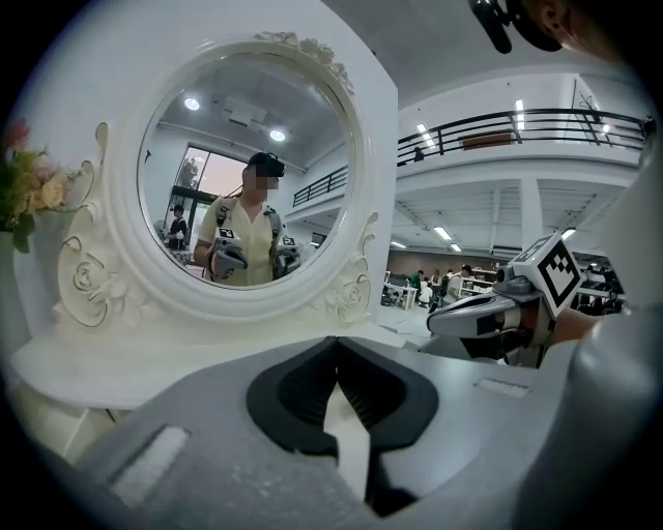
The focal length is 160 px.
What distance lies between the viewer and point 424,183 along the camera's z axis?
2163 mm

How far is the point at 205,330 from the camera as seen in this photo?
0.648 feet

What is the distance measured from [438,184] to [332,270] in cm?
258.0

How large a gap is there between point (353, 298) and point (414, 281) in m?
5.12

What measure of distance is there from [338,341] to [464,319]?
0.429 feet

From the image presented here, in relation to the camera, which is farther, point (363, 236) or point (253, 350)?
point (363, 236)

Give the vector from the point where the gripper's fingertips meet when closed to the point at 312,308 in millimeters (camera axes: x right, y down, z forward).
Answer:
(-54, 50, 219)

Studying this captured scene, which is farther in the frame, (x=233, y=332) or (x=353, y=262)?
(x=353, y=262)

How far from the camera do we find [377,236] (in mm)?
487

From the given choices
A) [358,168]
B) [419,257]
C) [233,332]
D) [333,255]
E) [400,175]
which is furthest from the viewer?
[419,257]

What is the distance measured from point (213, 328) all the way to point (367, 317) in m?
0.38

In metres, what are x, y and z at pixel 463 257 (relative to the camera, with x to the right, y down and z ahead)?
(4.277, -0.137, 4.289)

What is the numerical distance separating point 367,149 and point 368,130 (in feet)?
0.22

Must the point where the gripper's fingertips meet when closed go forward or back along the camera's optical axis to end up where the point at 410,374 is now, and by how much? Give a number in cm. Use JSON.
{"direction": "back", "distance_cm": 5.4}

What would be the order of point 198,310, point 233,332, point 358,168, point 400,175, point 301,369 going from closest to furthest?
point 301,369 < point 198,310 < point 233,332 < point 358,168 < point 400,175

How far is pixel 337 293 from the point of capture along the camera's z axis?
364 millimetres

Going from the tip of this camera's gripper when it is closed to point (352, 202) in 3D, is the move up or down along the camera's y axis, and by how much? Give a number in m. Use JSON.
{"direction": "up", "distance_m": 0.202}

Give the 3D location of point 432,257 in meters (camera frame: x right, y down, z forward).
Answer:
(3.248, -0.137, 4.645)

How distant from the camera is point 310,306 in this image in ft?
1.07

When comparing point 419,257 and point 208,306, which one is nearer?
point 208,306

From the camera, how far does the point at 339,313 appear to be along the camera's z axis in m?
0.37

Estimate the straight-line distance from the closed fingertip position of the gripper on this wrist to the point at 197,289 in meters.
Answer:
0.22

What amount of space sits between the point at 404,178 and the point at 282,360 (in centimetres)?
309.4

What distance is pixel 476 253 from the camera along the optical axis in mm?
4096

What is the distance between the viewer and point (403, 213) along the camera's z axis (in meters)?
3.49

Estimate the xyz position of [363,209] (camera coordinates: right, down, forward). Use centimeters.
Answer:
(7.4, -13.0, 37.9)

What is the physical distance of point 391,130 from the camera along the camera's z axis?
1.685 feet
